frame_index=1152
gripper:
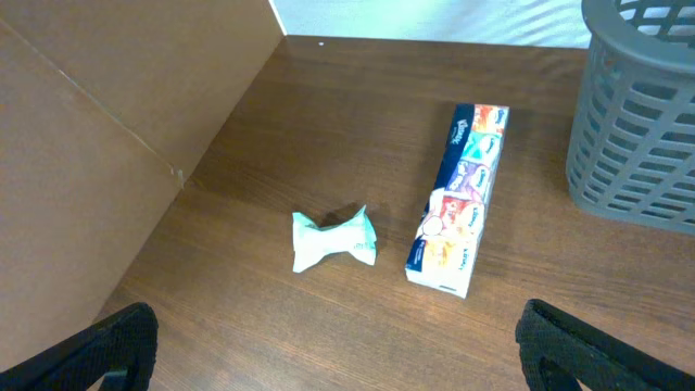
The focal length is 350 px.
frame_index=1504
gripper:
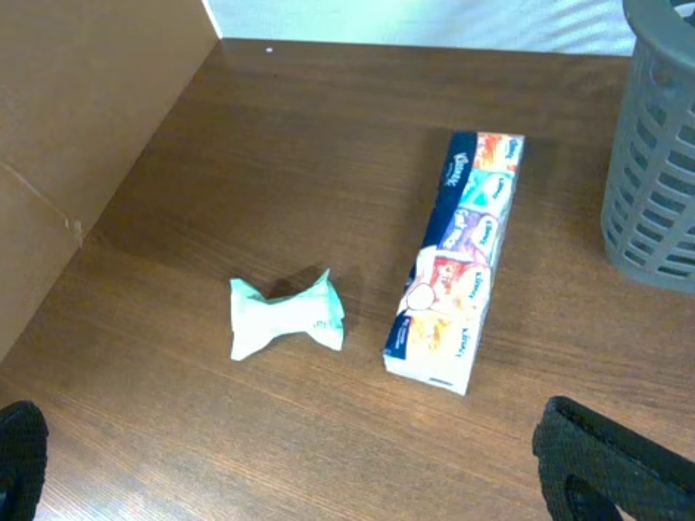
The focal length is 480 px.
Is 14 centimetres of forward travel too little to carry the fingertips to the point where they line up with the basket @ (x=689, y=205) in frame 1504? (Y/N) Y
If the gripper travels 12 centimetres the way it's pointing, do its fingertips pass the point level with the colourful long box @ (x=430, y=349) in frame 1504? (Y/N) N
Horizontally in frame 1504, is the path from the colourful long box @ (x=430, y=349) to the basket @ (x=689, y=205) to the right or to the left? right
